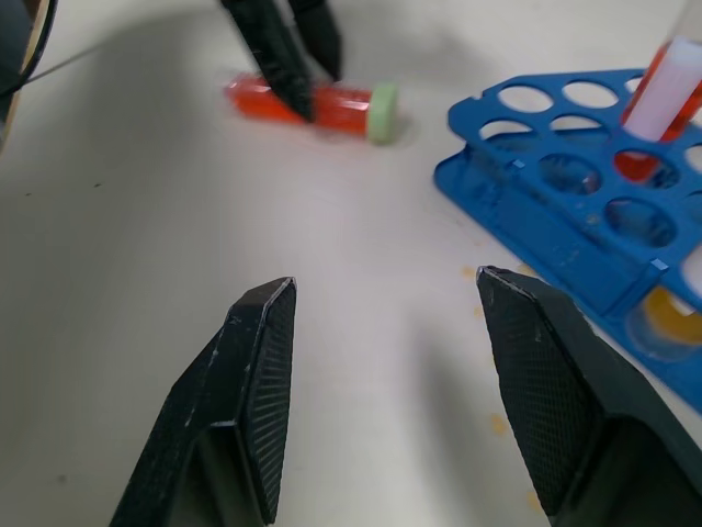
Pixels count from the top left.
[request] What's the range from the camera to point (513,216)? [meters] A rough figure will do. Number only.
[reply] 0.21
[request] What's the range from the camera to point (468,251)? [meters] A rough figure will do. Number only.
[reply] 0.23
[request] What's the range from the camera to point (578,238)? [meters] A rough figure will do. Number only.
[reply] 0.19
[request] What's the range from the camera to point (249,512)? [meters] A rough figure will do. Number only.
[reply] 0.07
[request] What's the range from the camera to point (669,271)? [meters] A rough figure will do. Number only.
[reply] 0.16
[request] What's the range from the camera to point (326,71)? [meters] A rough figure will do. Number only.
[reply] 0.29
